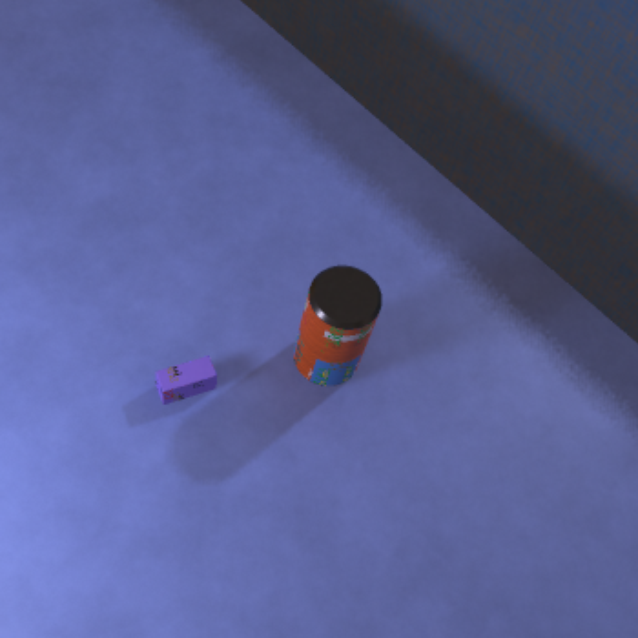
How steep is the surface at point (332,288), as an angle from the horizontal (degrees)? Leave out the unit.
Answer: 0
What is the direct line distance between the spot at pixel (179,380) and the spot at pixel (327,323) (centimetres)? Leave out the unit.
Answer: 15.5
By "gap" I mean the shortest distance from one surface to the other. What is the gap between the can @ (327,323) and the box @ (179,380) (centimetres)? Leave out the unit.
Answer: 8.3
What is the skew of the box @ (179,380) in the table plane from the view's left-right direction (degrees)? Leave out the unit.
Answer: 23
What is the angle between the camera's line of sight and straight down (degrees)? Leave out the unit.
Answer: 31
